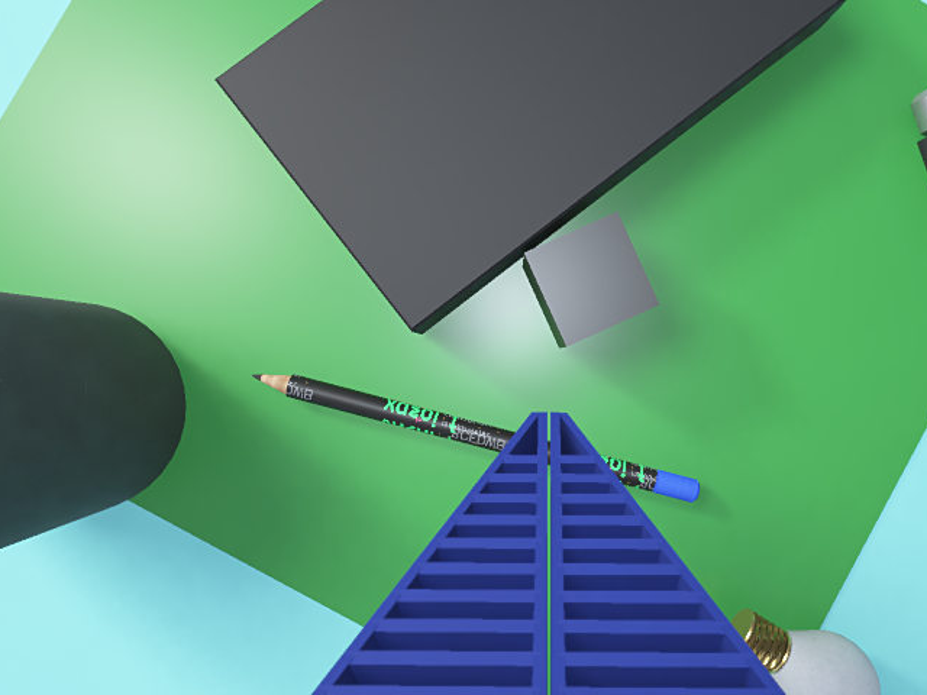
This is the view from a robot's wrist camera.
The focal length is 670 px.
[request] L/R offset to the spot at (736, 126) from the tips?
[reply] My estimate is 6.1 cm to the right.
[request] Which is nearer the gripper: the cube at (588, 280), or the box at (490, 118)?
[reply] The cube is the nearer one.
[request] In the direction the gripper is pointing, how far off is the pen?
[reply] 4.3 cm in the pointing direction.
[request] tcp to the spot at (882, 587) along the approach axis, how far
[reply] 1.7 cm or so.
[request] How far do I need to slide sideways to line up with the bulb?
[reply] Estimate: 7.6 cm to the right.
[request] How far laterally do the gripper fingers have to travel to be aligned with the pen?
[reply] My estimate is 2.7 cm to the left.
